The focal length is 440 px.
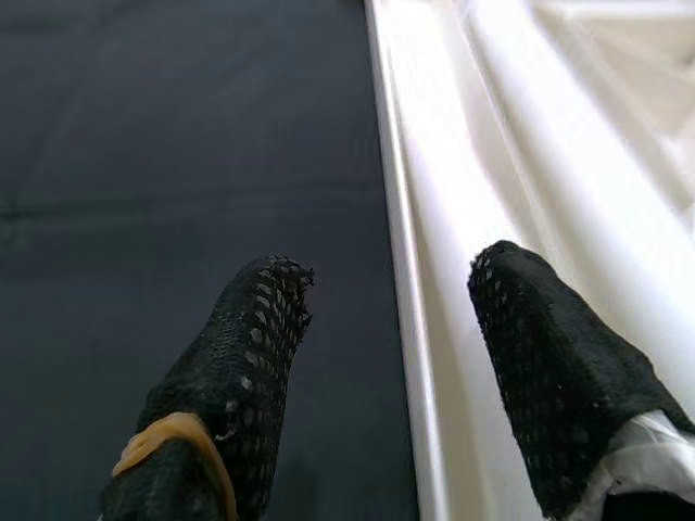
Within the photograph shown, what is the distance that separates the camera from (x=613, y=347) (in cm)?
6.2

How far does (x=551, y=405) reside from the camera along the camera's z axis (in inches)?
2.54

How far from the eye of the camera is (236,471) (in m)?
0.060

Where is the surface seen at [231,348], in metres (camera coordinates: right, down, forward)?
(-0.017, 0.014, 0.065)

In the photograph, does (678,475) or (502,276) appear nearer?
(678,475)

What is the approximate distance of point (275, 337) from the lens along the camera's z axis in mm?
76

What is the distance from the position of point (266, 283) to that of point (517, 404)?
0.163ft

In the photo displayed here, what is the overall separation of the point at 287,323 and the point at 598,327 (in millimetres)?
52

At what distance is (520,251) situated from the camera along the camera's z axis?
0.296 ft

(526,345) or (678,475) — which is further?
(526,345)

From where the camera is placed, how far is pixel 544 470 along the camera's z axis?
0.067 m

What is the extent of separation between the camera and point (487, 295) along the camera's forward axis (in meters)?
0.090

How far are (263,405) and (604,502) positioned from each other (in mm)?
47

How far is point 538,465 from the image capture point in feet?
0.228

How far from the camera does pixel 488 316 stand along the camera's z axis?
0.295 ft

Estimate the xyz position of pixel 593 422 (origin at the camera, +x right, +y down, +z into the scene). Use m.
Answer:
(0.032, 0.022, 0.057)

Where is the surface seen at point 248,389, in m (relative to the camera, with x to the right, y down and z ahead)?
(-0.014, 0.019, 0.063)

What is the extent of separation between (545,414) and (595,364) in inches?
0.45

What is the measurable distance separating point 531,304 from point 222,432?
0.168 ft

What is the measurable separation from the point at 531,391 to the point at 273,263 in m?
0.053
